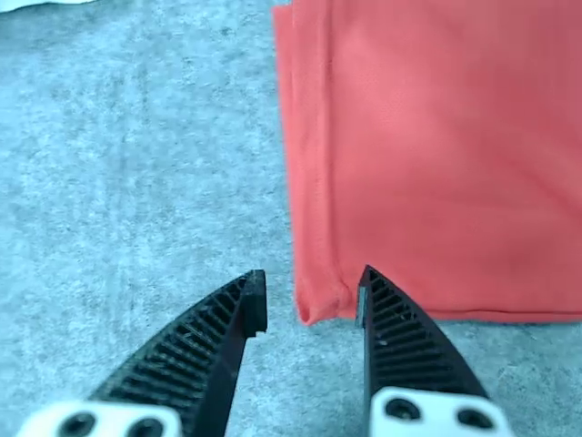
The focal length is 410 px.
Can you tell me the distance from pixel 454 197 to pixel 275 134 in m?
0.086

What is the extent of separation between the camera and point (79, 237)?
201mm

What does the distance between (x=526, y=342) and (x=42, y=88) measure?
0.839ft

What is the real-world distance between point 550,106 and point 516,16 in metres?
0.043

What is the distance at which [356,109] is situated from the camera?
0.192 metres

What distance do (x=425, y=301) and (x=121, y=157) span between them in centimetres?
15.7

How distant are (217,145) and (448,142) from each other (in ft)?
0.347

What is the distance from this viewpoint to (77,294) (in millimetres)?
201

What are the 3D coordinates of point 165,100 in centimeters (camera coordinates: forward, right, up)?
(20.0, -5.5, 5.4)

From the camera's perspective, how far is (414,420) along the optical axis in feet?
0.240

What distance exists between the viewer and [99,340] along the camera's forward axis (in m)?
0.200

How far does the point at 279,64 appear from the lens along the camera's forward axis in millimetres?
196

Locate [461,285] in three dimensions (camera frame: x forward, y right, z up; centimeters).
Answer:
(18.5, 8.0, -3.2)

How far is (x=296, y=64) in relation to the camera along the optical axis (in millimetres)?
196

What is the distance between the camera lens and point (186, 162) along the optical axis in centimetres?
19.9

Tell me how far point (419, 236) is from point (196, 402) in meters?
0.136

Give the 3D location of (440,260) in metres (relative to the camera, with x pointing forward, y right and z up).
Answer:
(0.187, 0.072, -0.021)

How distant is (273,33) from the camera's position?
19.7 cm
